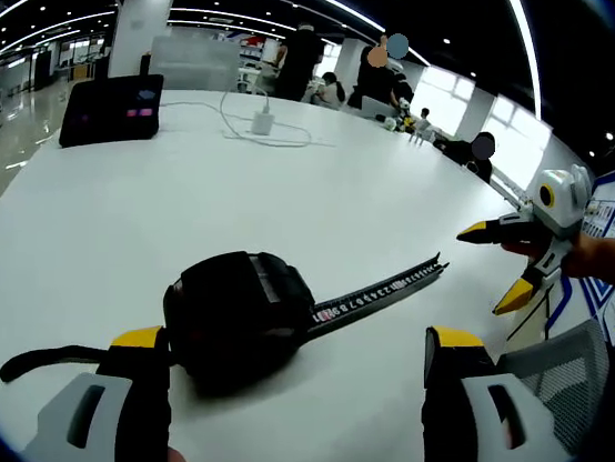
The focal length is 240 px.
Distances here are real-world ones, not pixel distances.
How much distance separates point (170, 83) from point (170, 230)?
38.25 inches

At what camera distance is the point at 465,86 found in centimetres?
372.2

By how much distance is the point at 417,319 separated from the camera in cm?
22.2

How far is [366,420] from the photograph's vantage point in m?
0.129

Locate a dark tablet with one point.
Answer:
(111, 109)

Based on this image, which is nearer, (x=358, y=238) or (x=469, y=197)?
(x=358, y=238)

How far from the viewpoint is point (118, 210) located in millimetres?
205

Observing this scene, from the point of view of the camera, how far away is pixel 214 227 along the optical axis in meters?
0.239

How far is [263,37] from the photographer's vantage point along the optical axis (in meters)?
5.083

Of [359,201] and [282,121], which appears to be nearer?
[359,201]

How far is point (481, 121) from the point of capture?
3.665 m

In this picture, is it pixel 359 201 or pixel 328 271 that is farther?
pixel 359 201

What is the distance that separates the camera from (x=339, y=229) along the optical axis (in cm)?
30.5

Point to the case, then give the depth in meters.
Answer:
(238, 313), 0.092 meters

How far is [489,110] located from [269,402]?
577.4 centimetres

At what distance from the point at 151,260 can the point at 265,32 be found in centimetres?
747.4

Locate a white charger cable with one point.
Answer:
(261, 126)

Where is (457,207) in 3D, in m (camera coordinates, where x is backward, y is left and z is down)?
(-0.572, -0.431, -0.064)

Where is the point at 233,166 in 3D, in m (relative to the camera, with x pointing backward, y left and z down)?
(-0.355, 0.119, -0.104)

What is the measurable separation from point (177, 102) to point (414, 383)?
0.836m
